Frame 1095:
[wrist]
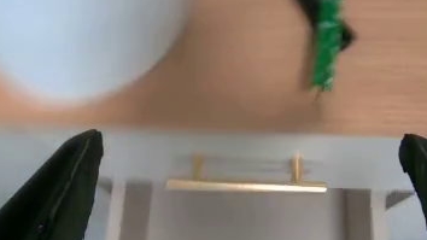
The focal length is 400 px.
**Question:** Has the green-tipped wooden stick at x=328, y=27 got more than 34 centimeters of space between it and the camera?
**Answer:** No

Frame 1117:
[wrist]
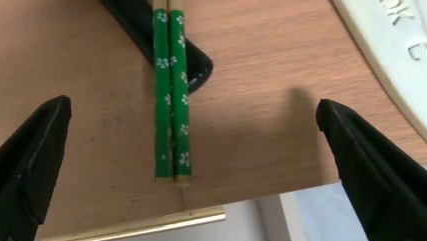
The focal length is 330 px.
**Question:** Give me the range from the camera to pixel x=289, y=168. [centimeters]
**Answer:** 15.5 centimeters

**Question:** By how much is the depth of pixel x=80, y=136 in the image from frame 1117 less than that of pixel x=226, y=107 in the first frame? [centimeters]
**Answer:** 11.6 centimeters

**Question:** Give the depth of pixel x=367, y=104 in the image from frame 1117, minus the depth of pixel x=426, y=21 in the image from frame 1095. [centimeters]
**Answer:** -11.3 centimeters

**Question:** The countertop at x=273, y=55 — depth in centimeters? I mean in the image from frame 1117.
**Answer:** 16.5 centimeters

